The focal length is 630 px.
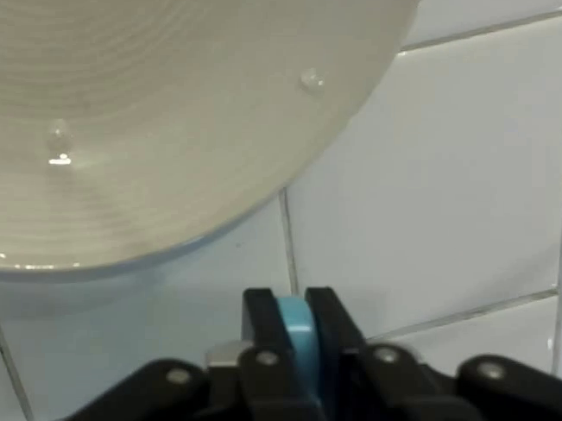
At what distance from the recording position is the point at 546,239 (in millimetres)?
268

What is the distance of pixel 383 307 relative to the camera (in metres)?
0.258

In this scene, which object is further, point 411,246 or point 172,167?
point 411,246

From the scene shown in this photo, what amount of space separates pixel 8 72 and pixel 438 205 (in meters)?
0.159

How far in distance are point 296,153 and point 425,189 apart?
0.070 metres

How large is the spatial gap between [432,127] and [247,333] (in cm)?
11.8

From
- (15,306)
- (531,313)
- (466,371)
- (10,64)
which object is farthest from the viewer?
(531,313)

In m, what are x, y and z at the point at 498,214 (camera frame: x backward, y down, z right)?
(-0.258, 0.002, 0.081)

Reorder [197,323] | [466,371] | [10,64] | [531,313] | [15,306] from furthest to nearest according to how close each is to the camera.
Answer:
[531,313]
[197,323]
[15,306]
[10,64]
[466,371]

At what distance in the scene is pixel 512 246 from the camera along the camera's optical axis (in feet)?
0.869

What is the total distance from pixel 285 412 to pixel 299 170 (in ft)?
0.339

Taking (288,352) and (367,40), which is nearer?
(288,352)

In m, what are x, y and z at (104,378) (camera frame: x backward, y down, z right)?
(-0.233, 0.064, -0.068)

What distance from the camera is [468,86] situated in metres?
0.236

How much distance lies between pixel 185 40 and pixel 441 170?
10.7cm

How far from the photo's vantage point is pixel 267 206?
0.748 feet

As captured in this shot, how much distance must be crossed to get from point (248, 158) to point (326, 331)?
67 mm

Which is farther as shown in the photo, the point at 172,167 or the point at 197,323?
the point at 197,323

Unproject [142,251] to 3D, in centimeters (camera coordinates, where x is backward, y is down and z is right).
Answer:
(-18.9, 1.2, -4.2)

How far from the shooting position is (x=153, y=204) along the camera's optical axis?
7.52 inches

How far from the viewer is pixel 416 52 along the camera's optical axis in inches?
8.88

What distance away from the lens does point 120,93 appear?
0.624 feet

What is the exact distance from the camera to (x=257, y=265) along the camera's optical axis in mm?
235
